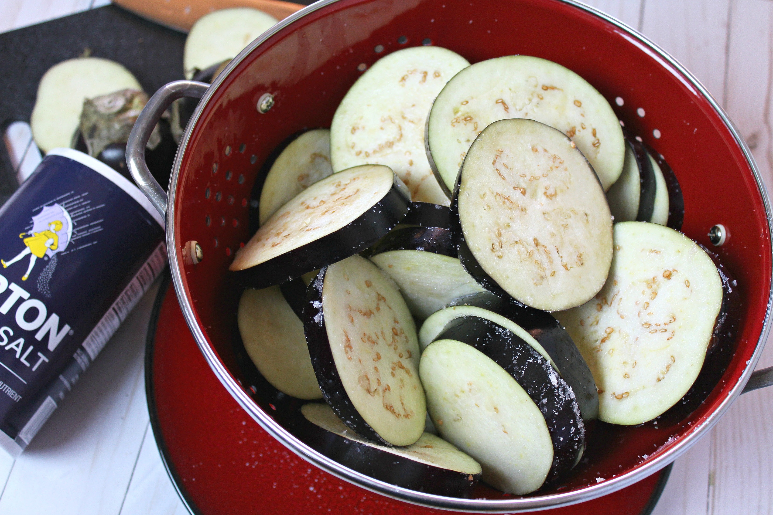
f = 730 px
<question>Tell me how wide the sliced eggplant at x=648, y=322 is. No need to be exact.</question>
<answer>10 cm</answer>
